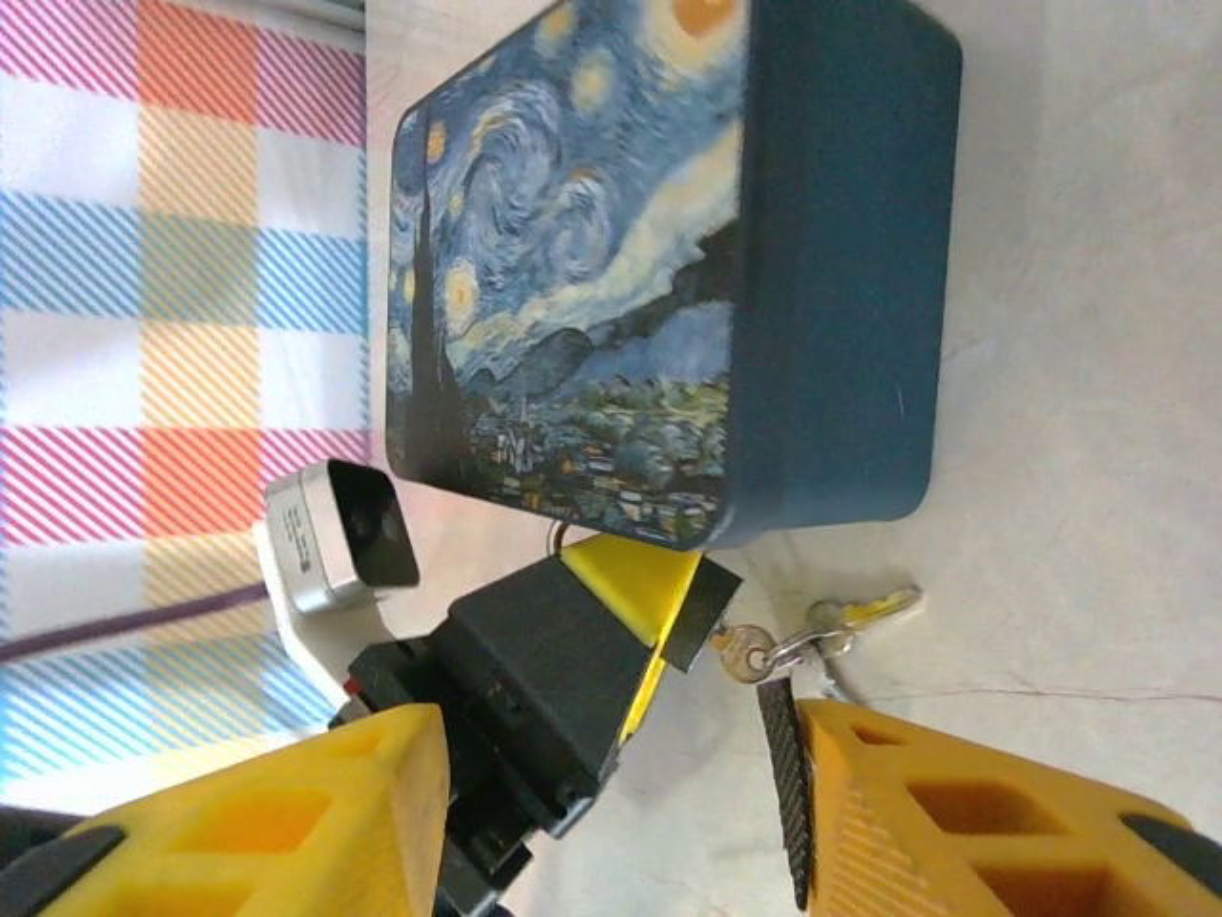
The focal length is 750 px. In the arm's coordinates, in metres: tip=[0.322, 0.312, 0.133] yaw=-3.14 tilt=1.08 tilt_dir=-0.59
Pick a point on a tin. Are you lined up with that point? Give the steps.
Tin: at (764, 251)
Going straight down, the gripper lands at: (1092, 638)
Offset right in the picture ≈ -0.021 m
Offset up in the picture ≈ 0.076 m
Picture right, in the arm's axes = (cos(yaw), sin(yaw)) = (cos(-3.14), sin(-3.14)) = (-1.000, -0.002)
Picture up, in the arm's axes = (-sin(yaw), cos(yaw)) = (0.002, -1.000)
Move = offset right × picture right + offset up × picture up = -0.021 × (-1.000, -0.002) + 0.076 × (0.002, -1.000) = (0.021, -0.076) m
Target = tip + move = (0.322, 0.312) + (0.021, -0.076) = (0.343, 0.236) m
Distance to move = √(0.021² + (-0.076)²) = 0.079 m
Lined up (within 0.02 m)? 0.079 ≥ 0.02, so no
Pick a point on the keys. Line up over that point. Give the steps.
Keys: at (821, 633)
Going straight down, the gripper lands at: (1092, 638)
Offset right in the picture ≈ -0.073 m
Offset up in the picture ≈ -0.009 m
Picture right, in the arm's axes = (cos(yaw), sin(yaw)) = (cos(-3.14), sin(-3.14)) = (-1.000, -0.002)
Picture up, in the arm's axes = (-sin(yaw), cos(yaw)) = (0.002, -1.000)
Move = offset right × picture right + offset up × picture up = -0.073 × (-1.000, -0.002) + (-0.009) × (0.002, -1.000) = (0.073, 0.009) m
Target = tip + move = (0.322, 0.312) + (0.073, 0.009) = (0.395, 0.321) m
Distance to move = √(0.073² + 0.009²) = 0.074 m
Lined up already (within 0.02 m)? 0.074 ≥ 0.02, so no
